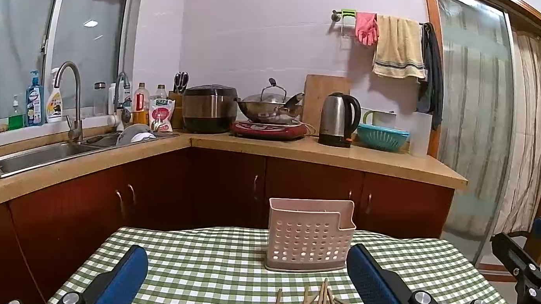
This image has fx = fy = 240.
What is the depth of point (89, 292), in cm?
7.0
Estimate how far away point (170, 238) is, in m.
0.589
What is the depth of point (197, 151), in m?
1.034
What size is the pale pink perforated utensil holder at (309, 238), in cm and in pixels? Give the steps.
Real size ≈ 15.9 cm
Edges: (309, 272), (311, 199)
Size in the image = √((311 - 309)² + (272 - 199)²) = 73 px
